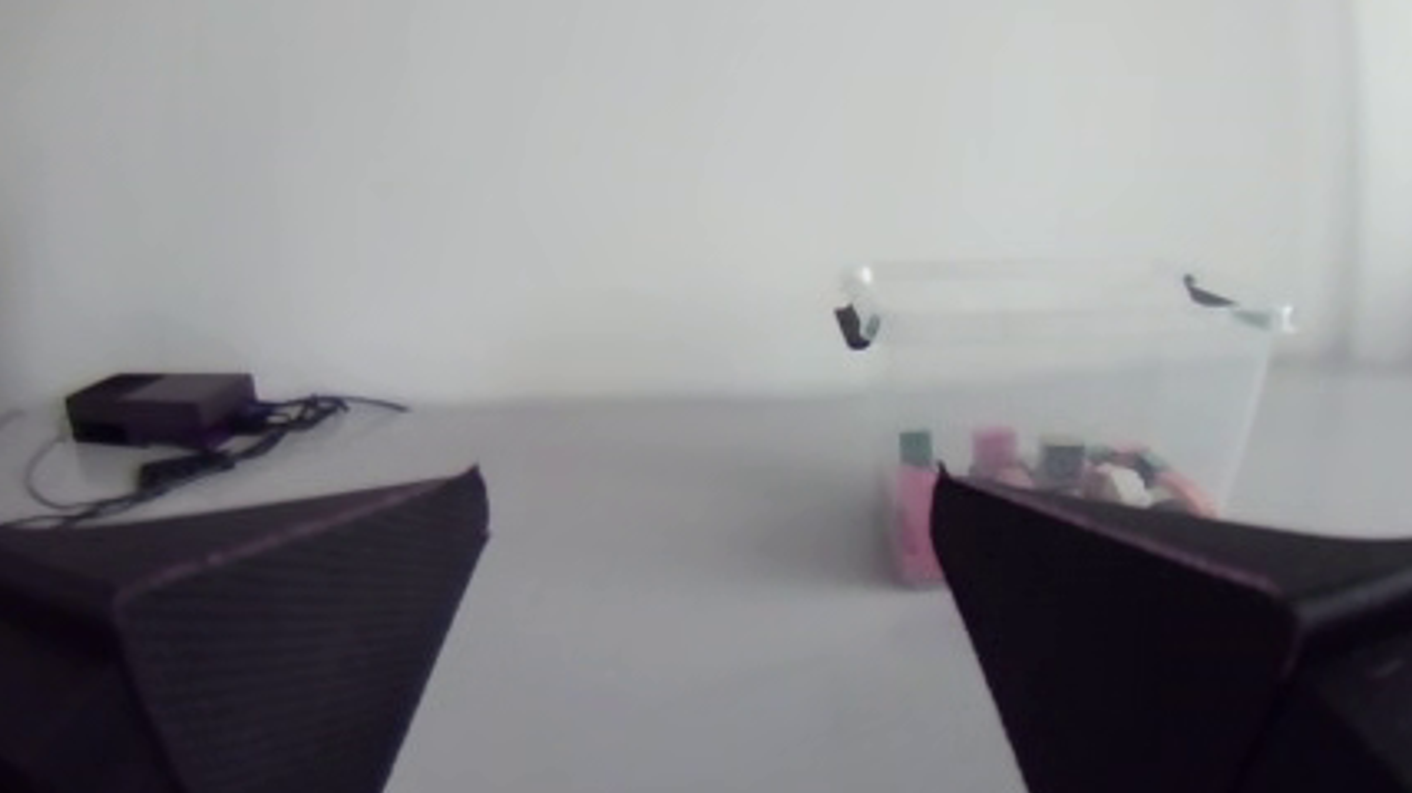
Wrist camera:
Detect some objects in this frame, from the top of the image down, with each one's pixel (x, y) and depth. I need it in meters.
clear plastic storage box: [1142, 388], 0.377 m
black power adapter box: [186, 411], 0.650 m
pink block: [993, 447], 0.400 m
pink block: [917, 563], 0.422 m

